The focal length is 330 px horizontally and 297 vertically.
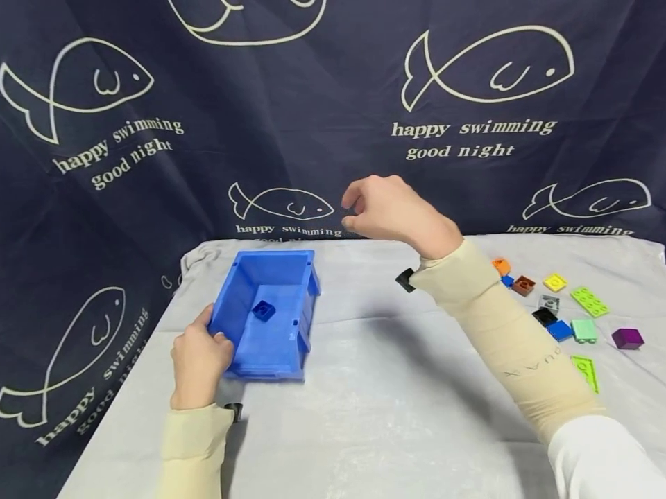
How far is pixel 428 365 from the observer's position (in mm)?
550

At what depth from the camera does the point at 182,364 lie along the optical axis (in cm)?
46.6

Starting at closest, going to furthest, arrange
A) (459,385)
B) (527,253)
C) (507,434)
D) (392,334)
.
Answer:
(507,434), (459,385), (392,334), (527,253)

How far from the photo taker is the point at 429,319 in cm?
59.5

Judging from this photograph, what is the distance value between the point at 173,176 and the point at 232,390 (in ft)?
1.58

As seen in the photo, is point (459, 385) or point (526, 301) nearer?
point (459, 385)

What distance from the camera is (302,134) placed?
54.9 centimetres

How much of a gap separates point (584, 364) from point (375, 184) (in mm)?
487

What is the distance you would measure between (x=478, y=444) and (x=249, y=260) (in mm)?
518

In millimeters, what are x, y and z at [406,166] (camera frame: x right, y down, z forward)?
(134, -168, 579)

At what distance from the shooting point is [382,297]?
0.64 m

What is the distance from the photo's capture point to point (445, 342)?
565 millimetres

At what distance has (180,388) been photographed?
0.45 metres

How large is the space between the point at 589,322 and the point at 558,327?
6.2 centimetres

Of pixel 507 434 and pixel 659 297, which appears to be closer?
pixel 507 434

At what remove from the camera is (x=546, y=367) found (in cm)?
30.5

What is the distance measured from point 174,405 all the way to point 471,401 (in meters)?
0.42

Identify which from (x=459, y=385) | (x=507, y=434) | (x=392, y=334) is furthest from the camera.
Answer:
(x=392, y=334)

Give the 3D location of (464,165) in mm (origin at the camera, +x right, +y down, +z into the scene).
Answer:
(239, -170, 572)

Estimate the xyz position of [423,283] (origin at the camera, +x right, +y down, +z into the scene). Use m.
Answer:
(0.098, 0.041, 0.345)

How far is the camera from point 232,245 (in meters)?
0.85

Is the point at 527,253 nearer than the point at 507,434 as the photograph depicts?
No

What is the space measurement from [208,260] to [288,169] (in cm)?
34.0
